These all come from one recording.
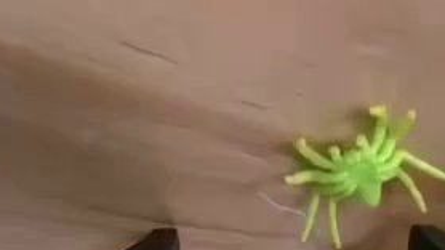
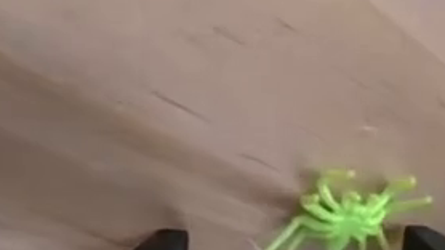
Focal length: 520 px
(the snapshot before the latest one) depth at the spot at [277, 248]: 11.0cm
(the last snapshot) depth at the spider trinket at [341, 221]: 10.3cm
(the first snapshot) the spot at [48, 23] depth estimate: 7.3cm
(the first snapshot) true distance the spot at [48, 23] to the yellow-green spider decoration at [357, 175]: 5.9cm
